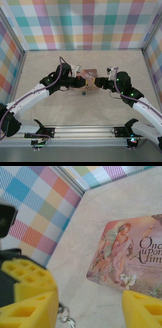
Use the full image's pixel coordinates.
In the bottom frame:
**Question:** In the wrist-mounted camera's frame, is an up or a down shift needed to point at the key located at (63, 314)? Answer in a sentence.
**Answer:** Move the hand down.

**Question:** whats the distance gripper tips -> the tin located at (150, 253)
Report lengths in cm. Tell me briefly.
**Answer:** Around 20.7 cm, I'd say.

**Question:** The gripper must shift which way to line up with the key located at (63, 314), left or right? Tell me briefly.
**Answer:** left

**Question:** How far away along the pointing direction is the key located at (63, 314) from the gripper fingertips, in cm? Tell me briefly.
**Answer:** Approx. 24.1 cm.

